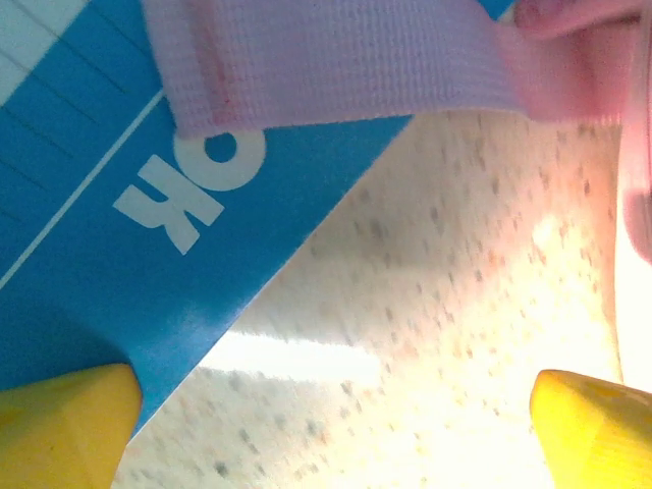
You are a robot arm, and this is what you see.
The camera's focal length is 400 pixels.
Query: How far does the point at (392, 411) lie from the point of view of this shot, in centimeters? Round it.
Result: About 12 cm.
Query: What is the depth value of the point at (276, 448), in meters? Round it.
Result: About 0.11 m.
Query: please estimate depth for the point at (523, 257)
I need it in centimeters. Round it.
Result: About 12 cm.
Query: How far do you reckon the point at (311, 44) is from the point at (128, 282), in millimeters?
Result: About 62 mm.
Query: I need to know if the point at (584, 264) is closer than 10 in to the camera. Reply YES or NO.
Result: YES.
